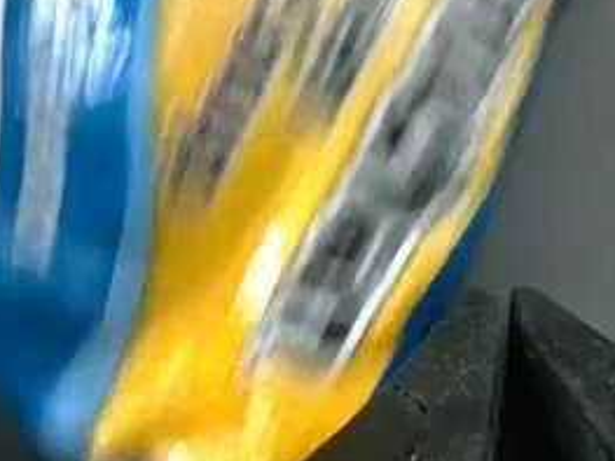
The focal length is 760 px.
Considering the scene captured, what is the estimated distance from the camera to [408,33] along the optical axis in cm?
10.6

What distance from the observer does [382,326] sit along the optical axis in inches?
4.31

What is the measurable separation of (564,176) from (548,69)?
0.021m

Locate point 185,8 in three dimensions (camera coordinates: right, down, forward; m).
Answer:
(-0.015, -0.029, 0.101)

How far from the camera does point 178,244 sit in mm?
107

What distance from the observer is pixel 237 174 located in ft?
0.346

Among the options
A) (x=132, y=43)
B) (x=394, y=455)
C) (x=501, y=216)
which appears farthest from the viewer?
(x=501, y=216)

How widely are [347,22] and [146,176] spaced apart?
1.34 inches

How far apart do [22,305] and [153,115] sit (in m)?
0.031

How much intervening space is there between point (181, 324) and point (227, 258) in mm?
11

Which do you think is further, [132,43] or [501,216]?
[501,216]

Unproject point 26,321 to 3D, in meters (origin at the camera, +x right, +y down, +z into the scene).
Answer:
(-0.036, 0.012, 0.109)

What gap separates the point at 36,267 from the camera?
0.107m

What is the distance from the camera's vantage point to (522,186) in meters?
0.126

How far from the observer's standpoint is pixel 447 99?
10.8 cm

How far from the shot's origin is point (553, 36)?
0.133 meters

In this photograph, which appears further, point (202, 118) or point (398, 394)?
point (202, 118)

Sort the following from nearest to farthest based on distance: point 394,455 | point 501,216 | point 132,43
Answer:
point 394,455 → point 132,43 → point 501,216

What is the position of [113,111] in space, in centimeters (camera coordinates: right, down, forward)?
(-2.5, -1.6, 10.3)

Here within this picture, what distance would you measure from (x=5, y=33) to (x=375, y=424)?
7.1 centimetres

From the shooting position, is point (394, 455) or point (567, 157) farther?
point (567, 157)

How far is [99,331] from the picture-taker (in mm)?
109

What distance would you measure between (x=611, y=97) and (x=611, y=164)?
13mm
